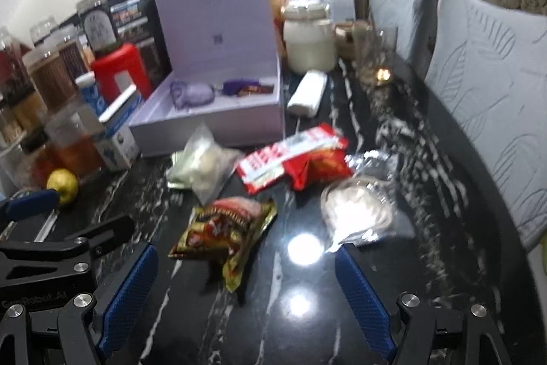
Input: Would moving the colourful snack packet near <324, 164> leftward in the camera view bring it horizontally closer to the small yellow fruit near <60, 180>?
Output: Yes.
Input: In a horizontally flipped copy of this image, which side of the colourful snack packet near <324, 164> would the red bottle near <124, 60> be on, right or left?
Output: Right.
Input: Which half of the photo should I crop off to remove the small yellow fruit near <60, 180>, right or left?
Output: Left.
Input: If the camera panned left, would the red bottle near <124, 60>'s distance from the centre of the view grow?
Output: No.
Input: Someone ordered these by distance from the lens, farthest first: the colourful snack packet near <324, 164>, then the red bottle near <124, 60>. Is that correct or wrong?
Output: Wrong.
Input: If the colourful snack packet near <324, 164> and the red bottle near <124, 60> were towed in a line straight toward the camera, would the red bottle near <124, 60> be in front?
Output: No.
